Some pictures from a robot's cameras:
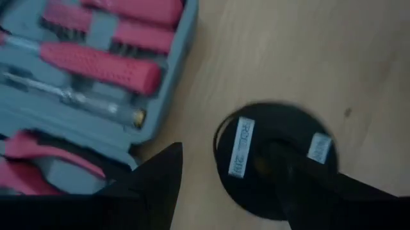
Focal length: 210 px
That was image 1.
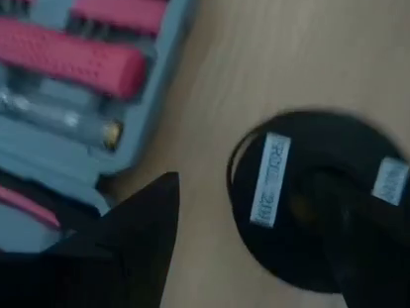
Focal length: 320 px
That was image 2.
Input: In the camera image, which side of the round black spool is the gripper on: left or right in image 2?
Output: Left.
